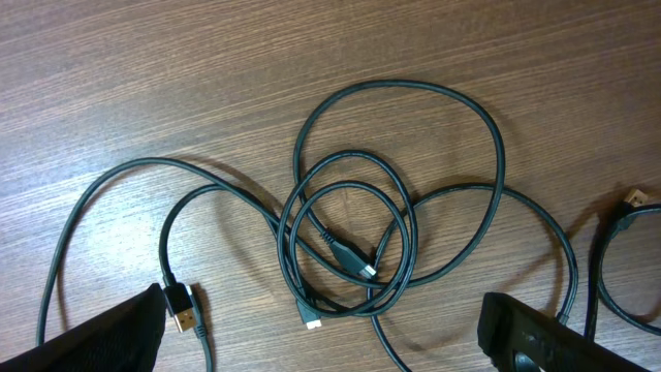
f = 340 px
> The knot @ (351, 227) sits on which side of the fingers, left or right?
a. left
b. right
b. right
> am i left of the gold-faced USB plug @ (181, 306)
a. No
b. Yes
a. No
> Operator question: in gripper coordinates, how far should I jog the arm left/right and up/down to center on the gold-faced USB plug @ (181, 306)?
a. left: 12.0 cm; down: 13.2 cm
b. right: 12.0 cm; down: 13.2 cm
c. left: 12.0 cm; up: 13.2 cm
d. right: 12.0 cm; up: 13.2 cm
a. left: 12.0 cm; down: 13.2 cm
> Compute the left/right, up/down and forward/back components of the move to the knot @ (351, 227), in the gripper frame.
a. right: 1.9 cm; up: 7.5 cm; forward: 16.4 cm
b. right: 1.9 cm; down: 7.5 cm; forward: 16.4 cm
b. right: 1.9 cm; down: 7.5 cm; forward: 16.4 cm
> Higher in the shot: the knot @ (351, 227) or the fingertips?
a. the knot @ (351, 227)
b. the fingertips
a. the knot @ (351, 227)
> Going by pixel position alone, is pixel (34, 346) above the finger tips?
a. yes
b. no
b. no
